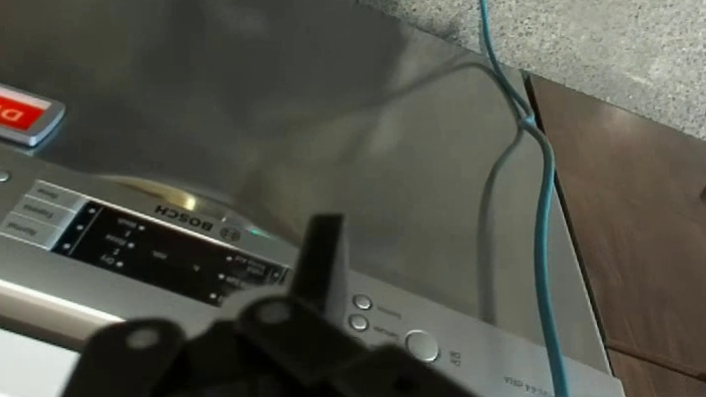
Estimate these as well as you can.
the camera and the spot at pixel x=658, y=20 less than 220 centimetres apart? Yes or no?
yes
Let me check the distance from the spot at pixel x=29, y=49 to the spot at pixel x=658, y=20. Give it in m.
0.854 metres
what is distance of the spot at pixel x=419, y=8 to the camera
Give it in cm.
107.7 centimetres
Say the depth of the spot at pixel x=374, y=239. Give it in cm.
53.4 centimetres
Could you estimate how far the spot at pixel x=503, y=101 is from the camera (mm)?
900 millimetres
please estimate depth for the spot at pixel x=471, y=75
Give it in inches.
37.5 inches
